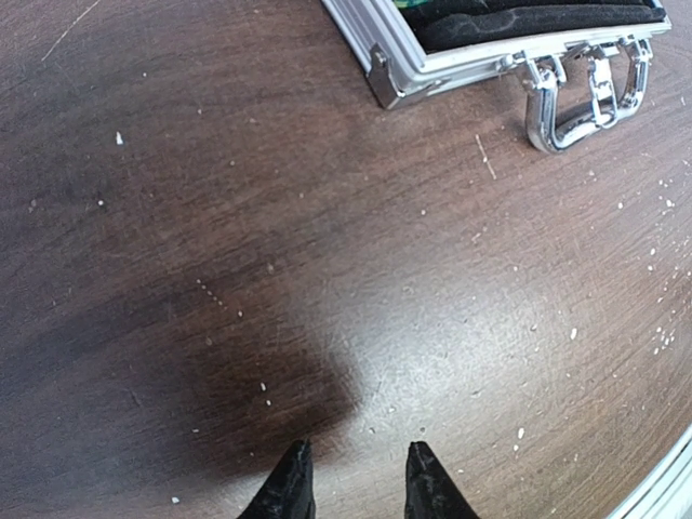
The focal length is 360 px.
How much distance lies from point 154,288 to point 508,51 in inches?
5.28

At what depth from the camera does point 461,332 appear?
0.128 metres

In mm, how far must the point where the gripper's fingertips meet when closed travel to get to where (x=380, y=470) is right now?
37

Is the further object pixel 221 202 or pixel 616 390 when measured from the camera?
pixel 616 390

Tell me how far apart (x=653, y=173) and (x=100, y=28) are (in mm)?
282

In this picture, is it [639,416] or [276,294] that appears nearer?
[276,294]

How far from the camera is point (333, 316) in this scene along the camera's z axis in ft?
0.380

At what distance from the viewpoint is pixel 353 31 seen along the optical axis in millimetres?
106

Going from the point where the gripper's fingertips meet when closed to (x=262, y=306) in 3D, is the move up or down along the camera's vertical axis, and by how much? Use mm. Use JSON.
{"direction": "up", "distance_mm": 42}

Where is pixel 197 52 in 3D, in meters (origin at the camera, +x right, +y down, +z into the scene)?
(-0.054, -0.074, 0.101)

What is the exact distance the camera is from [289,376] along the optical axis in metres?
0.113

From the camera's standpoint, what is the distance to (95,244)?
3.77 inches

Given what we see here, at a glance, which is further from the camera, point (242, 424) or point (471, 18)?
point (242, 424)

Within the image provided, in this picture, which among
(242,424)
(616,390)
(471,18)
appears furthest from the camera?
(616,390)

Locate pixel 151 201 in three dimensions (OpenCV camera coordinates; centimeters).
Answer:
(-6.3, -2.1, 10.0)

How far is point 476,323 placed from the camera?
129mm

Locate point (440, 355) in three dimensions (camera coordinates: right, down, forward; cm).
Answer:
(3.1, 3.0, 12.6)

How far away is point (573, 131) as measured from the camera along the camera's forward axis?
130mm

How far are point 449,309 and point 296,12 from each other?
0.122 meters

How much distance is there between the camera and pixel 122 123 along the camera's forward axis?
0.316 feet

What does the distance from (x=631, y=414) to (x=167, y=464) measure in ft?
0.780

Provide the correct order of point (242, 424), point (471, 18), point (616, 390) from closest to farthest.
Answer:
point (471, 18) < point (242, 424) < point (616, 390)

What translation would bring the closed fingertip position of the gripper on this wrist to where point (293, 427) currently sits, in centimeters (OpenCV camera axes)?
(-2.2, 0.0, 2.0)

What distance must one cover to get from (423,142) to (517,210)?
4.7cm

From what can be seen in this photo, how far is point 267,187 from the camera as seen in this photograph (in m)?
0.110

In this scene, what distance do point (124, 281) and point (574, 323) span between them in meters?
0.178

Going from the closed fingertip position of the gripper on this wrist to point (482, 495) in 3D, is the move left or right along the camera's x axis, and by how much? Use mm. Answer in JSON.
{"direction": "right", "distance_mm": 56}
